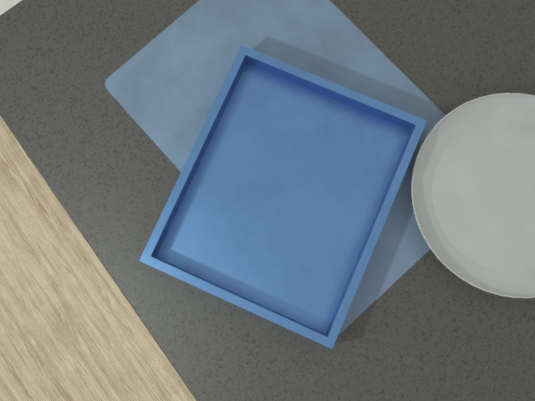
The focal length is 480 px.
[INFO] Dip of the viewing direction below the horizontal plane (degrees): 82
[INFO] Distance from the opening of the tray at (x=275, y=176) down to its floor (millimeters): 21
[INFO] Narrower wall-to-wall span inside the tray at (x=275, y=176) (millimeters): 192
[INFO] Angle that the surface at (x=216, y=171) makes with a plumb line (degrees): 90
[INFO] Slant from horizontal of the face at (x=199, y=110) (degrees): 0
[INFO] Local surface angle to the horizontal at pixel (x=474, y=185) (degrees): 0
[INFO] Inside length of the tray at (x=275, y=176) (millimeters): 231
